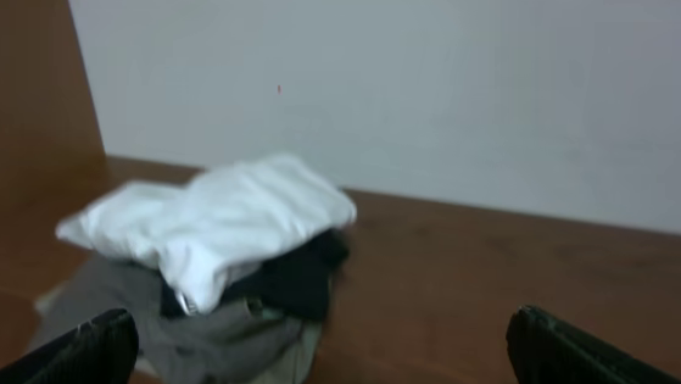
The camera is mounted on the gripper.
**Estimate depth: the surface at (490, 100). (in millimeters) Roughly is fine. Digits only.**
602

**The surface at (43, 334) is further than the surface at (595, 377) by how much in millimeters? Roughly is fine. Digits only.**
274

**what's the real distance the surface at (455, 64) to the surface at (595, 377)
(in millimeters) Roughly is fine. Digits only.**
572

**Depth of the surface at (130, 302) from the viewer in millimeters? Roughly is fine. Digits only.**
361

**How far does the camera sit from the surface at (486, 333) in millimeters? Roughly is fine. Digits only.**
452

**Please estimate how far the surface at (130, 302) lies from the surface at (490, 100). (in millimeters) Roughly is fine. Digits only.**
542

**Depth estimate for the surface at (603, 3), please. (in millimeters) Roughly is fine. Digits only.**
523

